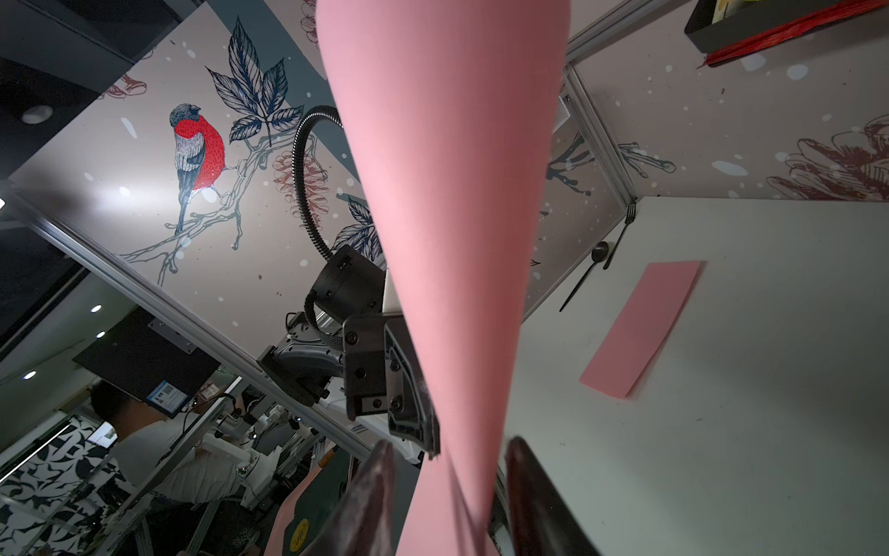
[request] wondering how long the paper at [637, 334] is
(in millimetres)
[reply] It's 301 millimetres long.
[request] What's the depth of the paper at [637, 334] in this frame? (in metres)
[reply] 0.587 metres from the camera.
